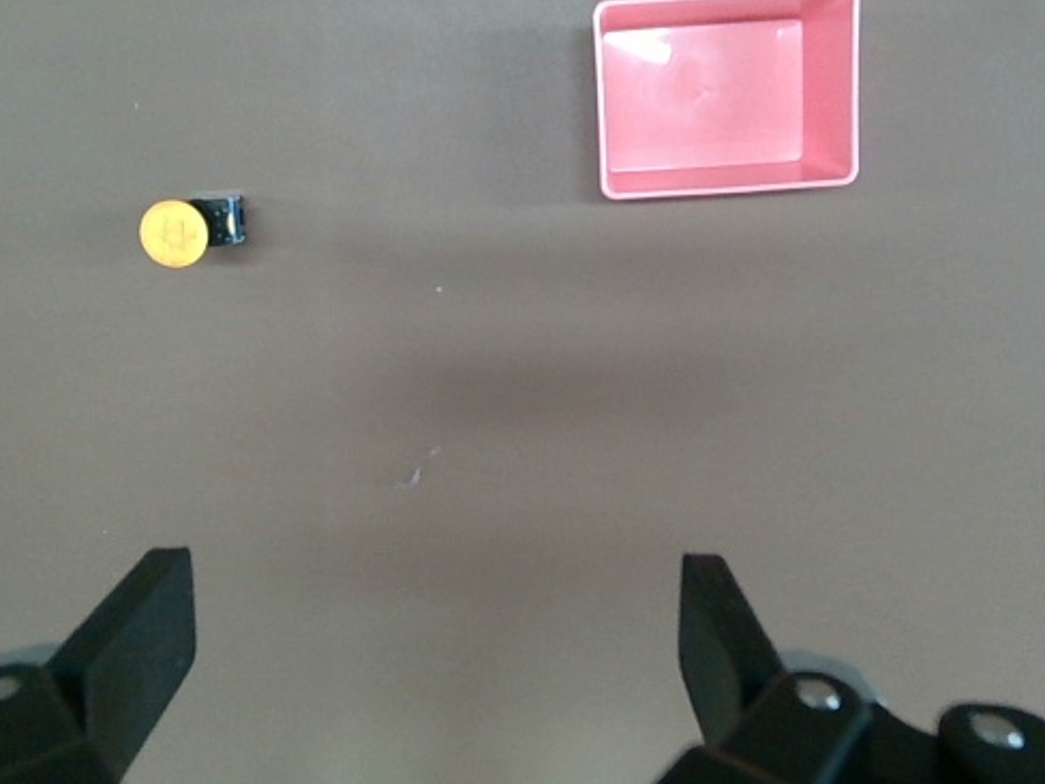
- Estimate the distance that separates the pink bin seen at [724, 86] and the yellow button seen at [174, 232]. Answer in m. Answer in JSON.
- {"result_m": 0.345}
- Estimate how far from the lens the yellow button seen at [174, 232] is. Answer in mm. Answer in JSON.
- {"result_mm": 471}
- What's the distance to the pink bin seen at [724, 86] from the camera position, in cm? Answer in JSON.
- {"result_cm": 52.3}
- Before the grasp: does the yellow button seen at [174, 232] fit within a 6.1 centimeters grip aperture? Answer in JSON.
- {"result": true}
